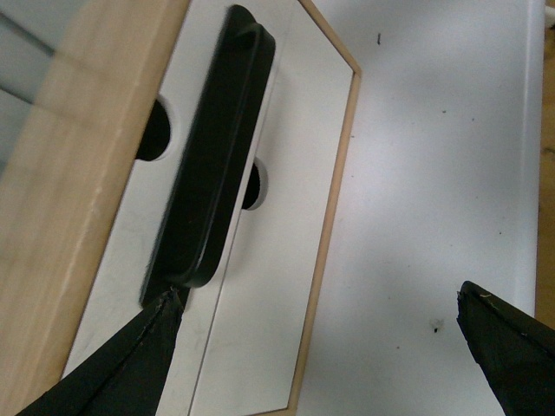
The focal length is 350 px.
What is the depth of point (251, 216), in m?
0.245
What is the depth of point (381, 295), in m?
0.279
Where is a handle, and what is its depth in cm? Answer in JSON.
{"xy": [199, 211], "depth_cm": 18.4}
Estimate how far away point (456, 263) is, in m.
0.252
